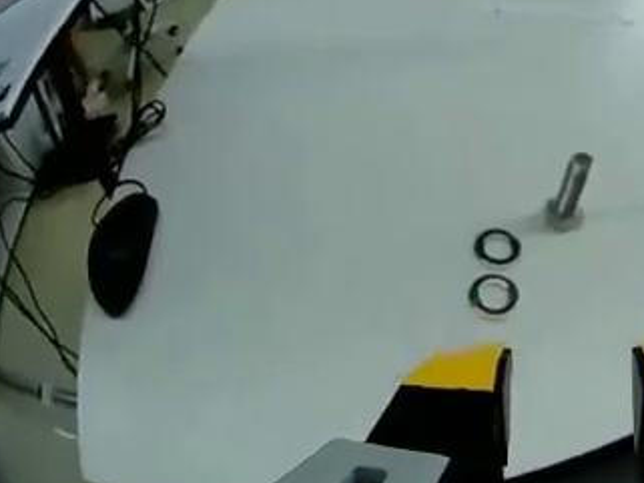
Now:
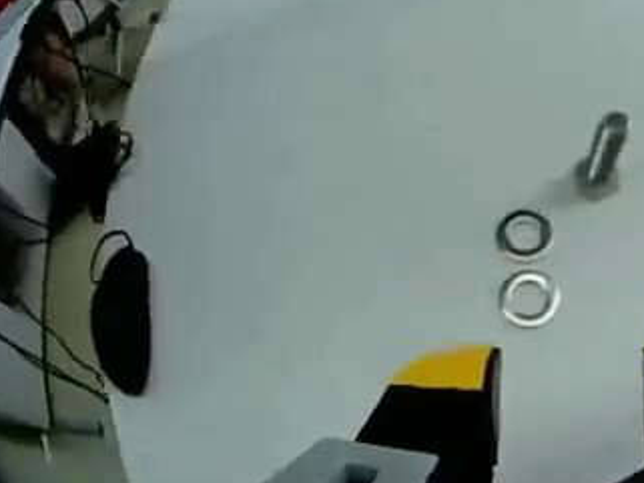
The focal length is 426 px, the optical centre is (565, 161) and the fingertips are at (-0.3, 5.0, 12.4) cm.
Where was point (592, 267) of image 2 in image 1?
[554, 281]
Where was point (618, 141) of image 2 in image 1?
[583, 177]
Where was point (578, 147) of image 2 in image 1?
[551, 188]
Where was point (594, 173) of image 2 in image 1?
[563, 208]
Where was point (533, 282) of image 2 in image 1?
[500, 284]
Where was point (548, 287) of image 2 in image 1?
[513, 290]
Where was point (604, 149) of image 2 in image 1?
[572, 184]
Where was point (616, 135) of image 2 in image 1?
[582, 171]
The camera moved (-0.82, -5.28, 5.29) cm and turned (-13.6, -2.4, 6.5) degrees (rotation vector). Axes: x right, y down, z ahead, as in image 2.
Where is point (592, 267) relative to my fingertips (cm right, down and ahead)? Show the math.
Match in image 1: (554, 281)
Lens distortion: small
Without the rotation = (554, 281) rotated by (13.6, 2.4, -6.5) degrees = (580, 177)
Parallax in y = 177 - 267 = -90 px
Pixels from centre = 177 - 161 = 16 px
Depth = (focal length * move down - pixels from centre * move ahead) / parallax = (426 * (-5.28) - 16 * 5.29) / (-90) = (-2249.28 - 84.64) / (-90) = -2333.92 / (-90) = 25.9 cm
Right of the camera ~ 1.7 cm
Down from the camera ~ 6.6 cm
From the fingertips = (right, down, depth) - fingertips = (1.7, 6.6, 25.9) - (-0.3, 5.0, 12.4) = (2.0, 1.6, 13.5) cm
If I closed now, would that point be between the fingertips? no
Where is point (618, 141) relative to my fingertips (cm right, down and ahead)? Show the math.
Match in image 1: (583, 177)
Lens distortion: small
Without the rotation = (583, 177) rotated by (13.6, 2.4, -6.5) degrees = (597, 72)
Parallax in y = 72 - 141 = -69 px
Pixels from centre = 72 - 161 = -89 px
Depth = (focal length * move down - pixels from centre * move ahead) / parallax = (426 * (-5.28) - (-89) * 5.29) / (-69) = (-2249.28 - (-470.81)) / (-69) = -1778.47 / (-69) = 25.8 cm
Right of the camera = (x - centre x) * depth / focal length = (618 - 565) * 25.8 / 426 = 3.2 cm
Down from the camera = (y - centre y) * depth / focal length = (141 - 161) * 25.8 / 426 = -1.2 cm
From the fingertips = (right, down, depth) - fingertips = (3.2, -1.2, 25.8) - (-0.3, 5.0, 12.4) = (3.5, -6.2, 13.4) cm
If I closed now, would that point be between the fingertips? no
